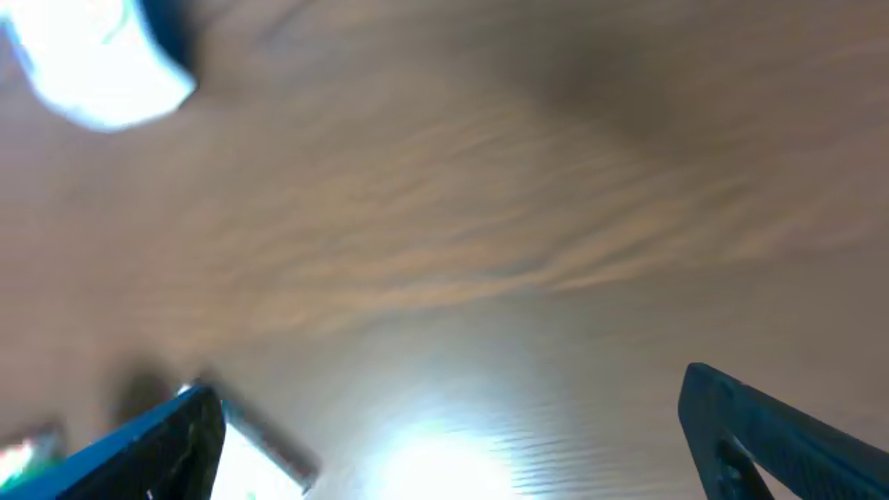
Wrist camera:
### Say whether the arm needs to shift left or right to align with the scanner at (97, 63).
left

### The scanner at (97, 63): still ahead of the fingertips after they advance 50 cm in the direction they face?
no

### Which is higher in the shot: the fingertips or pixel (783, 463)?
the fingertips

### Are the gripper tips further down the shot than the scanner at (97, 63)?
yes

